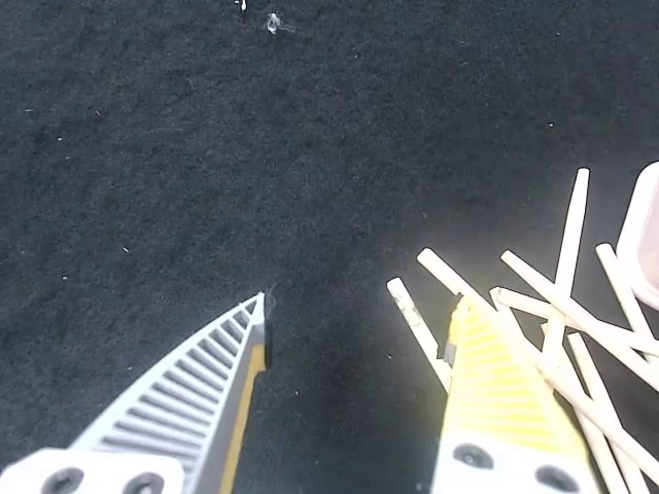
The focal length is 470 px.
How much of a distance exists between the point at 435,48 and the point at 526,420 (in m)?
0.183

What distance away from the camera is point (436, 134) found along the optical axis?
0.203 meters

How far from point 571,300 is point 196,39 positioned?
18.9 centimetres

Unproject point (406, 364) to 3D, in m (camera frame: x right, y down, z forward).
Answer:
(0.032, 0.045, 0.168)

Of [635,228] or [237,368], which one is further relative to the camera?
[635,228]

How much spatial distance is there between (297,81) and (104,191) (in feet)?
0.300

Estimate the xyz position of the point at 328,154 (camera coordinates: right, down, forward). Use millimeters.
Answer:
(4, -35, 193)

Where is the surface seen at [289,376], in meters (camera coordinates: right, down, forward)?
(-0.010, 0.047, 0.162)

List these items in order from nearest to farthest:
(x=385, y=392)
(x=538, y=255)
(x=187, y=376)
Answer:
1. (x=187, y=376)
2. (x=385, y=392)
3. (x=538, y=255)

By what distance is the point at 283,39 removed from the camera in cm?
21.1

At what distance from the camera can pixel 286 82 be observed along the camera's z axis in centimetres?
20.3

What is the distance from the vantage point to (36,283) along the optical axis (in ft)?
0.534

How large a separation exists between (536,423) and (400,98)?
15.7 cm

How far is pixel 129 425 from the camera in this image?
8.7 centimetres

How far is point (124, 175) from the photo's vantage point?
0.180 meters

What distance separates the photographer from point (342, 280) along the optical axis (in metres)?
0.176

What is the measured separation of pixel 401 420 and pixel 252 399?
0.051m

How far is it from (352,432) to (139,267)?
9.4 centimetres

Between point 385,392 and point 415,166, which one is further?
point 415,166

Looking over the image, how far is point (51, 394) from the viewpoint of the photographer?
151mm

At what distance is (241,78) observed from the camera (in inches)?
7.92

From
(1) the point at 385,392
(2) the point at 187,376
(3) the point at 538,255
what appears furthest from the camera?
(3) the point at 538,255

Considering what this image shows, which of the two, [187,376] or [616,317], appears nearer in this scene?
[187,376]
